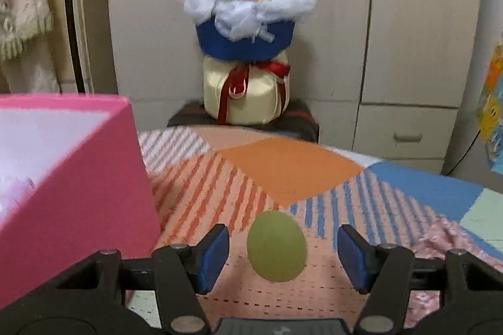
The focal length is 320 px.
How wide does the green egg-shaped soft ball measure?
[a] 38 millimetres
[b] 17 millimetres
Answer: [a] 38 millimetres
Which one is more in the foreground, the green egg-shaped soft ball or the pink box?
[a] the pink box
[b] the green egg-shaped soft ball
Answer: [a] the pink box
